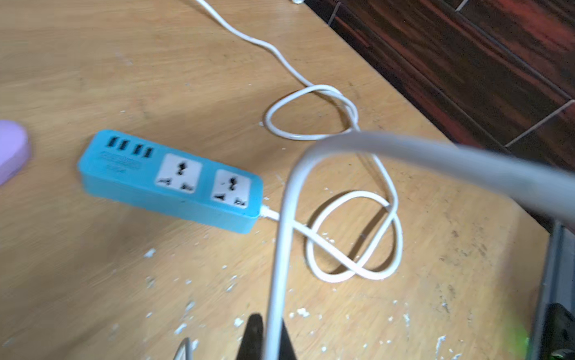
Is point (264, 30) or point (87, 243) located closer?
point (87, 243)

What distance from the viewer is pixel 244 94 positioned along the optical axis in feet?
1.26

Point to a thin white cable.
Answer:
(275,282)

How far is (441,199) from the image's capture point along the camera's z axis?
448 millimetres

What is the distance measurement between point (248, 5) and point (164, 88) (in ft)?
1.02

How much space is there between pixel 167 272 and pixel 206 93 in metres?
0.22

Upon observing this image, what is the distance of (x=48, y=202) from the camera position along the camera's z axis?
0.21m

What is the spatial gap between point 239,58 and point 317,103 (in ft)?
0.46

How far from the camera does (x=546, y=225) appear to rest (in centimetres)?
54.7

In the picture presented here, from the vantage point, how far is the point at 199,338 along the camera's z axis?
208 mm

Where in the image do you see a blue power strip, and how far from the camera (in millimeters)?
(169, 178), 233 millimeters

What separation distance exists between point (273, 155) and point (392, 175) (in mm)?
193

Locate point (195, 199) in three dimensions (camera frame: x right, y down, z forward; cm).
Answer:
(-8.1, 1.6, 23.3)

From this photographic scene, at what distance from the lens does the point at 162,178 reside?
0.23 m

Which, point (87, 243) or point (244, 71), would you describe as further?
point (244, 71)

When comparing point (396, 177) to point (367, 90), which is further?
point (367, 90)

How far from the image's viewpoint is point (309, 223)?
311 mm

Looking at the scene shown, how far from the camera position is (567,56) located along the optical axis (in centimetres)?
47.4

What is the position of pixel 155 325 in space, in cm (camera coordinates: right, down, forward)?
(-9.9, 10.2, 19.9)
